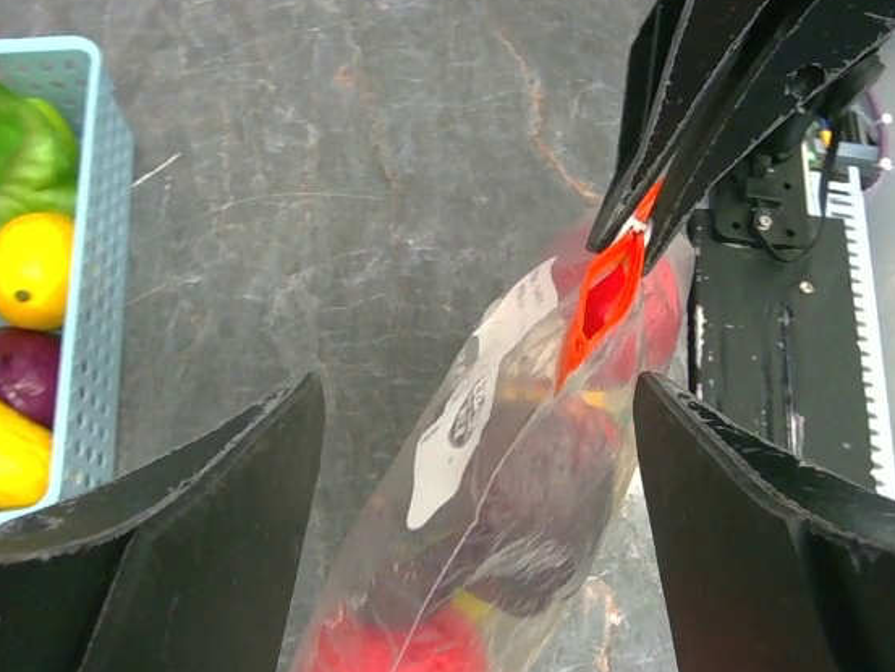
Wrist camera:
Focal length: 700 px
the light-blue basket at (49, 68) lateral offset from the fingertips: 270 mm to the left.
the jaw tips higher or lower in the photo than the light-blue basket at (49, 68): Lower.
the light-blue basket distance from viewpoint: 434 mm.
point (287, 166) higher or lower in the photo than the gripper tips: Higher.
